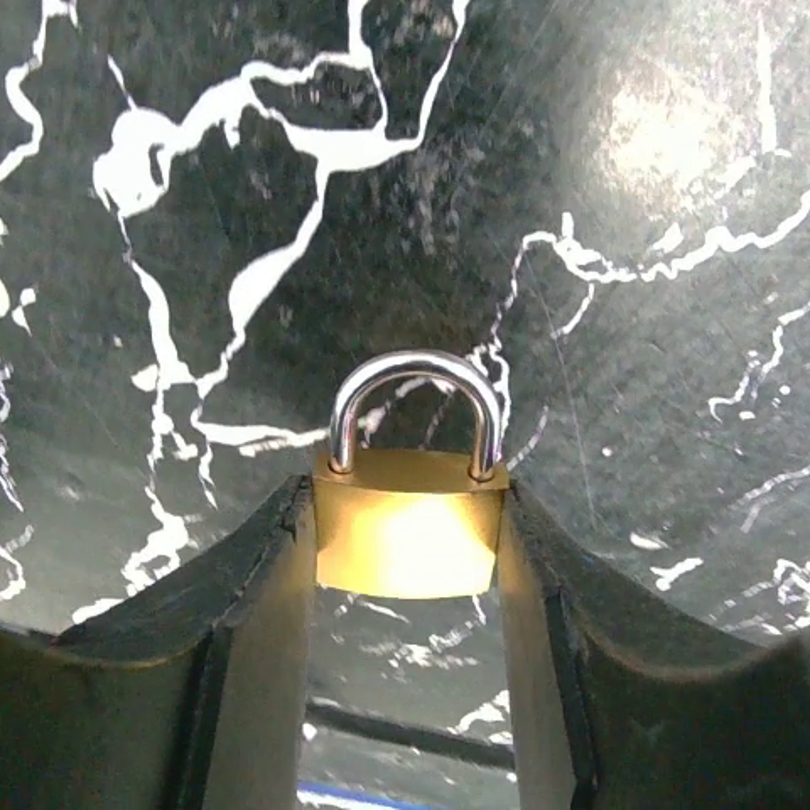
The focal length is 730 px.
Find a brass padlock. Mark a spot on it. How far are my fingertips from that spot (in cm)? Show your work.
Where the fingertips would meet: at (407, 499), depth ≈ 14.9 cm
Brass padlock: at (404, 505), depth ≈ 13.3 cm
Ahead = object depth - fingertip depth = 13.3 - 14.9 = -1.6 cm
Right of the fingertips ≈ 0.0 cm
Down from the fingertips ≈ -0.1 cm
Total distance = √(ahead² + right² + down²) = √((-1.6)² + 0.0² + (-0.1)²) = 1.6 cm
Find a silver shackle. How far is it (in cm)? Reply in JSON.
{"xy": [429, 363], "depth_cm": 13.0}
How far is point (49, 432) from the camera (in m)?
0.17
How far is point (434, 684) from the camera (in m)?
0.25
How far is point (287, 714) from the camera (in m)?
0.10
